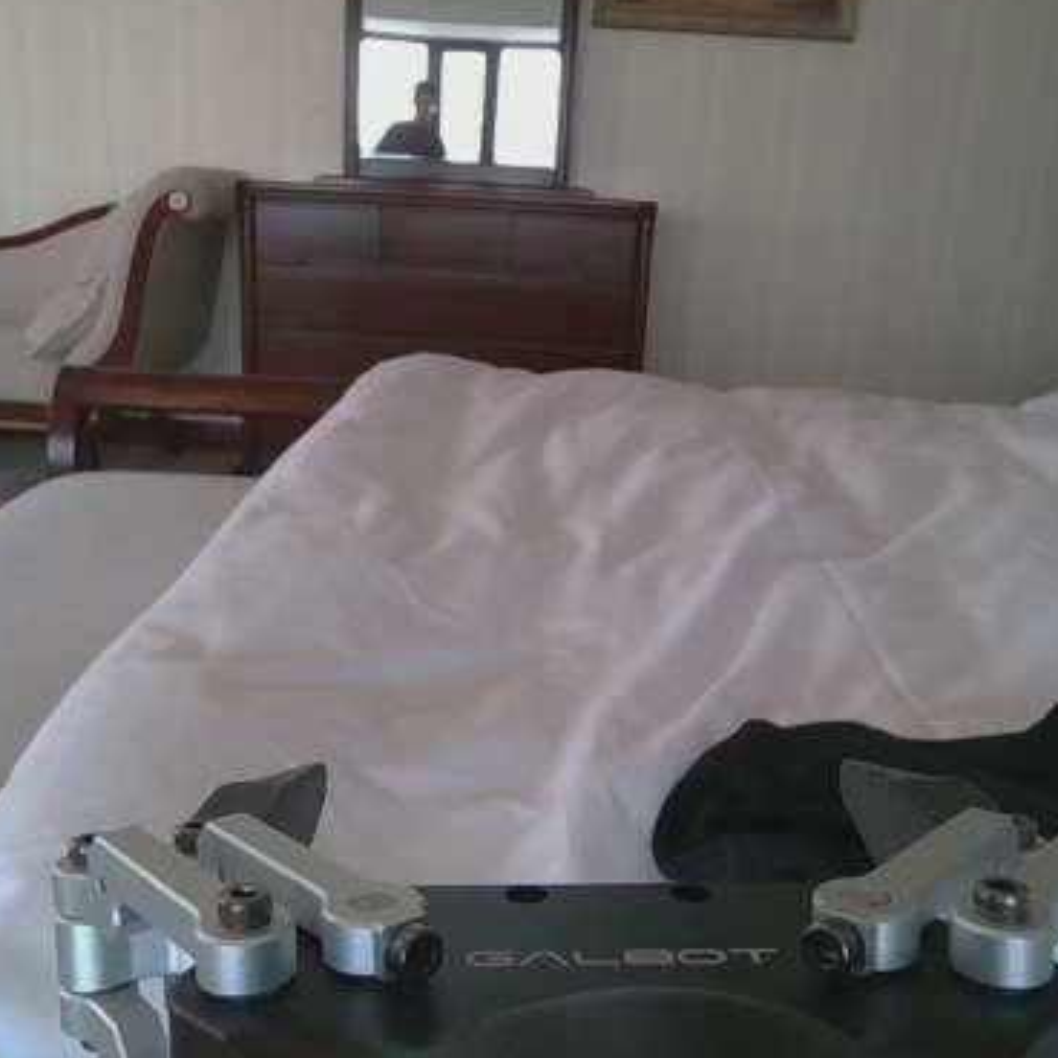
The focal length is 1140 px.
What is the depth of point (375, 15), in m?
3.367
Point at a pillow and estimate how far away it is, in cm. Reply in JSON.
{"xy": [70, 311], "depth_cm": 303.6}
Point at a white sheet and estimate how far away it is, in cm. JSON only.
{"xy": [504, 596], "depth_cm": 79.9}
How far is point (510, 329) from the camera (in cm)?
319.7
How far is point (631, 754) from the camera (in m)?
0.557
